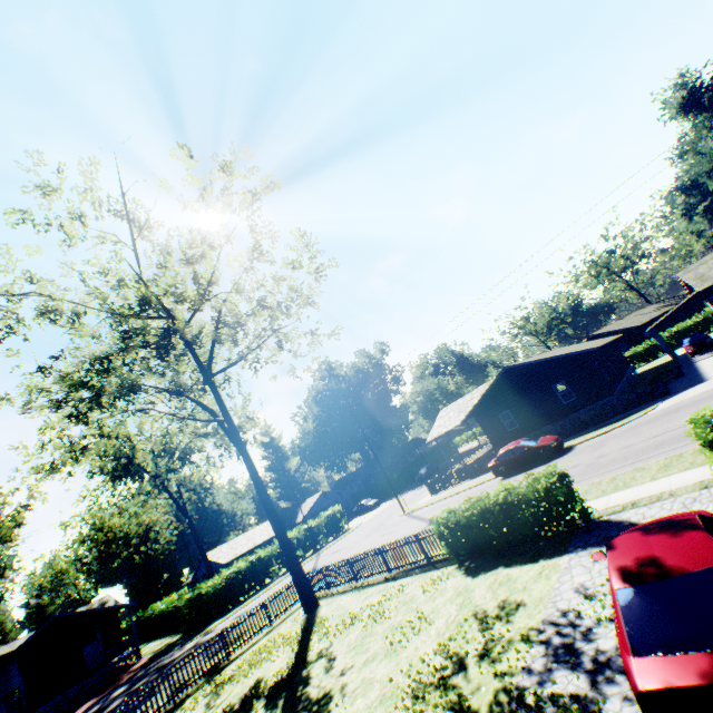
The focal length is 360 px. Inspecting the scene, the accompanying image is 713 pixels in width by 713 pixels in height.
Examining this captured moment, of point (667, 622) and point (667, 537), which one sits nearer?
point (667, 622)

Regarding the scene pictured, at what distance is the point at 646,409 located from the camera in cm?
2067

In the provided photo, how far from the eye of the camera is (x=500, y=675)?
676 cm

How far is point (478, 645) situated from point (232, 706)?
939 cm

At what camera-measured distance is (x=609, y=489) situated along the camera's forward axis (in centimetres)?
1225

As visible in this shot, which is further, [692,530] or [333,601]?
[333,601]

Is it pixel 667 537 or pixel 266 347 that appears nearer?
pixel 667 537

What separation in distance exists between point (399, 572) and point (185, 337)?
1555 cm

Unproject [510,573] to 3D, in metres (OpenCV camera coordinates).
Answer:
(4.54, 6.38, 10.49)

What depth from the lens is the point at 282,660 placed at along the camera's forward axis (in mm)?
13492

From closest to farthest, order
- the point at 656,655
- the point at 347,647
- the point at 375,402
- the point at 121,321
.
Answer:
the point at 656,655 < the point at 347,647 < the point at 121,321 < the point at 375,402

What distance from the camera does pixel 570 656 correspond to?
6.30 meters

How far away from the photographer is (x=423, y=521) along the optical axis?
78.8 feet

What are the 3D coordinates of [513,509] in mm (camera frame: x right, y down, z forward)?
(5145, 5035, 11719)

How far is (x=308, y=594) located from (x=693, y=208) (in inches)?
2346

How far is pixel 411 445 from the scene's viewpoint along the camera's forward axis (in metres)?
74.8

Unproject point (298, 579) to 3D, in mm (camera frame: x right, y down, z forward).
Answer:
(-2984, 11396, 18188)

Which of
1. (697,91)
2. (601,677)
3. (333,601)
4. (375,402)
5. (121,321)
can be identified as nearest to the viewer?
(601,677)

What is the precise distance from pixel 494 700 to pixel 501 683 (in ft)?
1.23

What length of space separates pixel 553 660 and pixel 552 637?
2.08ft

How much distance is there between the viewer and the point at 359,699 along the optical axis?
836 cm

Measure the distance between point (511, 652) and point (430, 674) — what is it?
77.8 inches

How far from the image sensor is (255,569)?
34.8 metres
